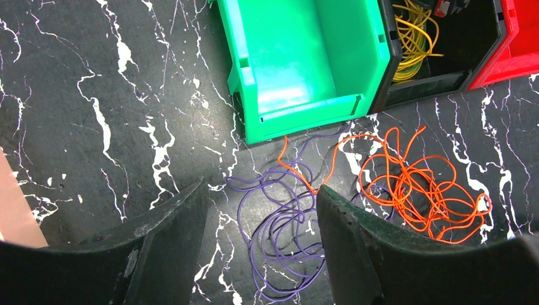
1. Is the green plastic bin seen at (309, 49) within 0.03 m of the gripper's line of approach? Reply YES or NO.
NO
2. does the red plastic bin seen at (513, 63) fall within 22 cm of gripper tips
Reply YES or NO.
NO
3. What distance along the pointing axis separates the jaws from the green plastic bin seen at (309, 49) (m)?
0.183 m
